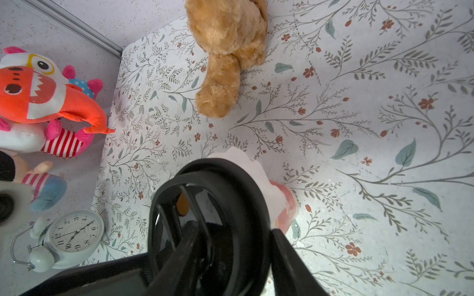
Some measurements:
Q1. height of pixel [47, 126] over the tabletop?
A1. 13.7 cm

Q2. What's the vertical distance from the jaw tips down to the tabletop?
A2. 17.5 cm

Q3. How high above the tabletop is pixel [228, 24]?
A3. 14.6 cm

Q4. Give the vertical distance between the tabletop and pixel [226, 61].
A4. 6.3 cm

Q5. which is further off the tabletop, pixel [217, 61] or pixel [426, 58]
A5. pixel [217, 61]

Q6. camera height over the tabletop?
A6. 26.7 cm

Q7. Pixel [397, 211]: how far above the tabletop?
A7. 0.0 cm

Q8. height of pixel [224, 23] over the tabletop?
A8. 15.0 cm

